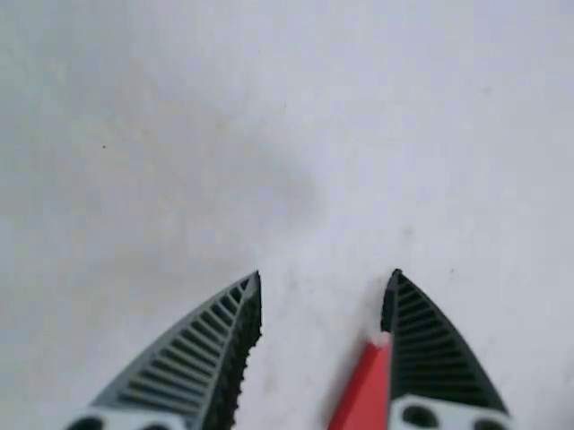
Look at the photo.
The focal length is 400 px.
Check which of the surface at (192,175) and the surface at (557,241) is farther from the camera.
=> surface at (557,241)
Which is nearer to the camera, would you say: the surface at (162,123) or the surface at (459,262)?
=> surface at (162,123)
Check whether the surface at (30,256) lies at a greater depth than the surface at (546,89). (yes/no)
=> no
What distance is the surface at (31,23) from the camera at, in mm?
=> 132
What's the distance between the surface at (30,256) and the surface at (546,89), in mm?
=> 229
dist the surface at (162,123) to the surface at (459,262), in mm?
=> 134
